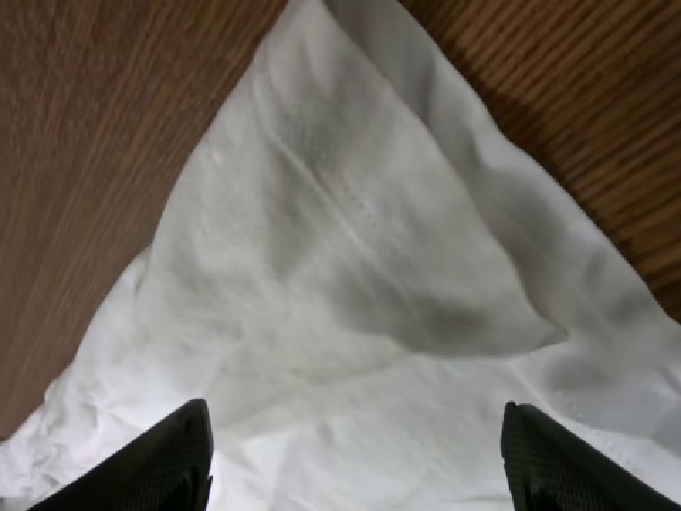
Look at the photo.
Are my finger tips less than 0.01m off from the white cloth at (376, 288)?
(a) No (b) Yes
(a) No
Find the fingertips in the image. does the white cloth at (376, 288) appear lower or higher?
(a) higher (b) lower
(a) higher
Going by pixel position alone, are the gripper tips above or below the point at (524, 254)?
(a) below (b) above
(a) below
